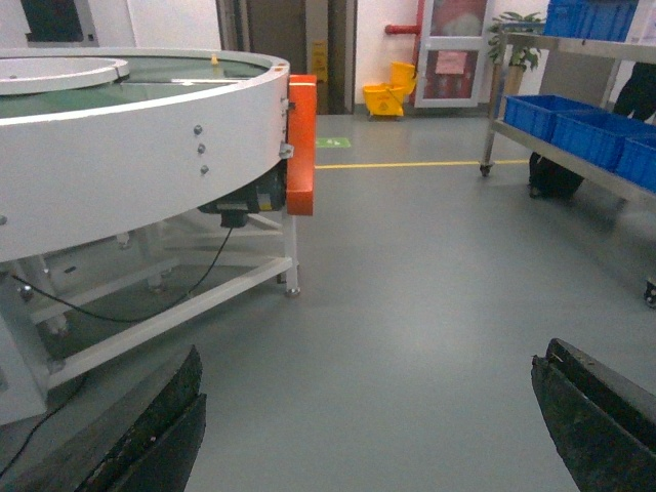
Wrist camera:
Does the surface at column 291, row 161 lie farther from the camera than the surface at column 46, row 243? yes
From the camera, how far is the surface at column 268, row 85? Seen from the camera, the surface at column 268, row 85 lies at a depth of 1080 millimetres.
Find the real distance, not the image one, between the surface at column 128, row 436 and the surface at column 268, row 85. The Euclidean distance from the surface at column 128, row 436 to the surface at column 268, row 85 measures 1128 millimetres.
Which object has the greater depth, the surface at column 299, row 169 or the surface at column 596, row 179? Out of the surface at column 299, row 169 and the surface at column 596, row 179, the one further from the camera is the surface at column 596, row 179.
